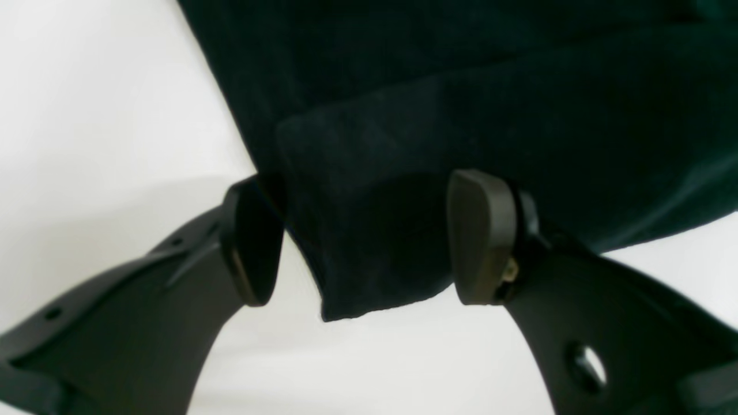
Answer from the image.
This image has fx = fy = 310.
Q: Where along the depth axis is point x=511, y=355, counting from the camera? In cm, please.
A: 16.5
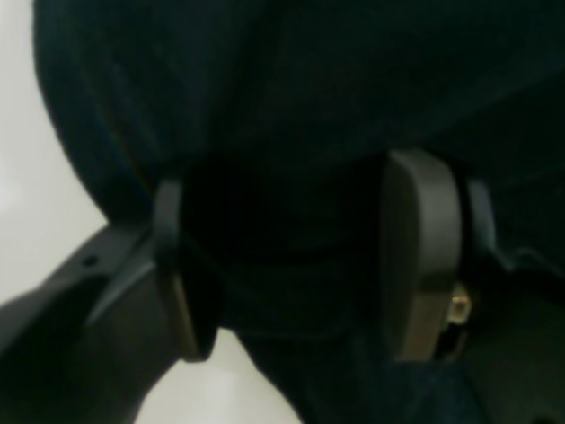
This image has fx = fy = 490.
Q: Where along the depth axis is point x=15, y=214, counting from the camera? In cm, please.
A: 13.8
